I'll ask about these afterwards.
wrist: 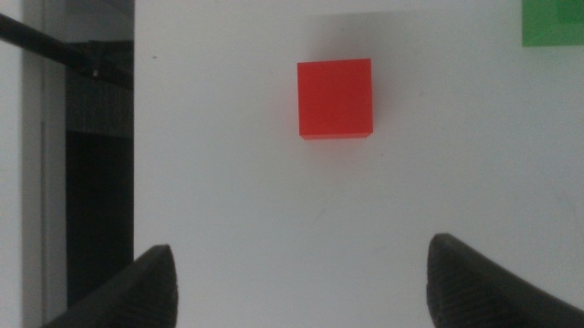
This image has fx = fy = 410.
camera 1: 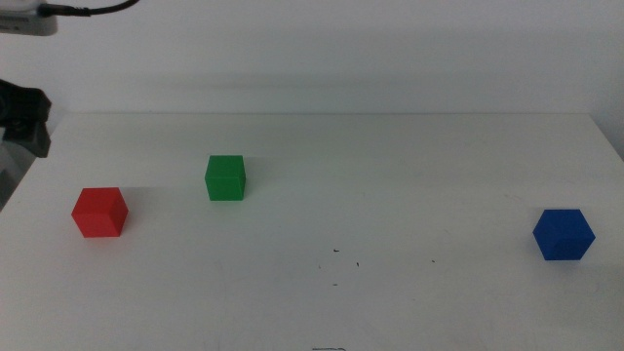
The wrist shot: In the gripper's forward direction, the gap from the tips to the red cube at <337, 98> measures 16.8 cm.
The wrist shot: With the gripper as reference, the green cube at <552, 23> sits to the right.
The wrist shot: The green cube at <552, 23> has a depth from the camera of 27.2 cm.
